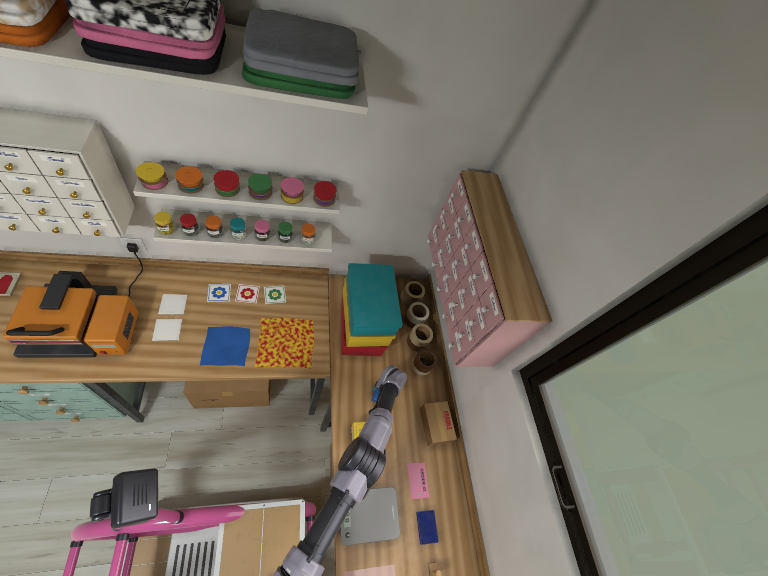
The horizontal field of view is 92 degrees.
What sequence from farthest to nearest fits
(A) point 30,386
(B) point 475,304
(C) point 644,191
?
(A) point 30,386
(B) point 475,304
(C) point 644,191

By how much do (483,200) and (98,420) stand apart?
2.270m

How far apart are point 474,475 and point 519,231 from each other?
97.0 cm

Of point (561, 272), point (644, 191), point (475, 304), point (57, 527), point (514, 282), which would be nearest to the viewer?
point (644, 191)

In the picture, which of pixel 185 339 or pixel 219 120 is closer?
pixel 219 120

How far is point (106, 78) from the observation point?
103.5cm

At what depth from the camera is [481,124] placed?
1.277 meters

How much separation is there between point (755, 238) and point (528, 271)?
21.97 inches

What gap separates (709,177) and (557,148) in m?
0.463

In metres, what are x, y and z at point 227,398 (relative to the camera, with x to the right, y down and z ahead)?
(-0.865, 0.610, 2.065)

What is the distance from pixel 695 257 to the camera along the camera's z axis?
74.1 centimetres

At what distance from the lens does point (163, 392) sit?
2172 millimetres

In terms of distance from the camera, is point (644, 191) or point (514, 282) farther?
point (514, 282)

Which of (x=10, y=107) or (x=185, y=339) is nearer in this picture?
(x=10, y=107)

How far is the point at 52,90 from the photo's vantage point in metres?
1.048

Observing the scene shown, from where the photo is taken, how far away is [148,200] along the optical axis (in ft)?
4.644

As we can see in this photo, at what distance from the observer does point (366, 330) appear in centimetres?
151.2

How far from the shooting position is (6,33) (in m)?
0.716

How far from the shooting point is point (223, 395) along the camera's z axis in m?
2.015

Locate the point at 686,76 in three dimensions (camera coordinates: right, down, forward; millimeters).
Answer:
(602, -421, 743)

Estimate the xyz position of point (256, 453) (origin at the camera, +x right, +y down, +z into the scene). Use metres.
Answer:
(-0.722, 0.937, 2.116)

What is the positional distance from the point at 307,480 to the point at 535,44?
2.233m

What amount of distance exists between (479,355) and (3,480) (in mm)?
2334
